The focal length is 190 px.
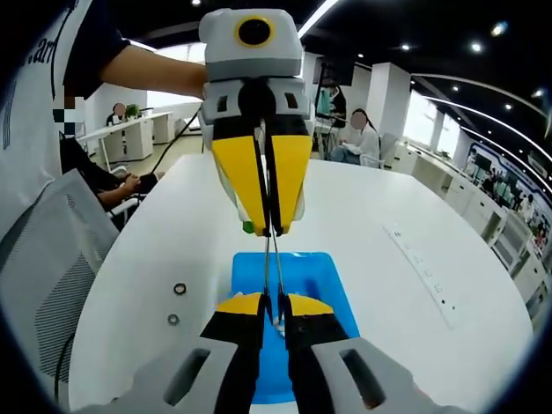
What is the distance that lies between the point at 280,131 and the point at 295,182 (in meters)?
0.03

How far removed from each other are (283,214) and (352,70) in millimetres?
1859

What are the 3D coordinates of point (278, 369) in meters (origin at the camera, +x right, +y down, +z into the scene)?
(0.003, 0.168, 0.138)

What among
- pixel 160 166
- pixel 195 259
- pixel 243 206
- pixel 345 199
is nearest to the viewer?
pixel 243 206

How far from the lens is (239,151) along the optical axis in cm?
9.2

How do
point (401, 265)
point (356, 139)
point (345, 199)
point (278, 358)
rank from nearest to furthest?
point (278, 358), point (401, 265), point (345, 199), point (356, 139)

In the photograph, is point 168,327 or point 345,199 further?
point 345,199

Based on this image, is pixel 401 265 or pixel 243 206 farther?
pixel 401 265

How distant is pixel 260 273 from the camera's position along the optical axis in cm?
22.8

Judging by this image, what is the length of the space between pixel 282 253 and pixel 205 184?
330 mm

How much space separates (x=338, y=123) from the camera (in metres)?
1.96

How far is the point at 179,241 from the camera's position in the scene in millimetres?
281

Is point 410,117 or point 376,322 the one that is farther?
point 410,117

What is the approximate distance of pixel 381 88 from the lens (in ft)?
9.58

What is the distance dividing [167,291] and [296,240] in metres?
0.23

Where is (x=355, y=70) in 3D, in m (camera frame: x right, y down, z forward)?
(1.902, -3.320, 3.289)

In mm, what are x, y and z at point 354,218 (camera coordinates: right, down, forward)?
(183, 25, 408)

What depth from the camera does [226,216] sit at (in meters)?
0.36

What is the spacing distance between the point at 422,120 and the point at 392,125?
1565mm

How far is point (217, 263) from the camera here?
257mm

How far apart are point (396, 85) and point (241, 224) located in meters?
4.44

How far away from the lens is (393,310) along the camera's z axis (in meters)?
0.20

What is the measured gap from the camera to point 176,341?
146 millimetres
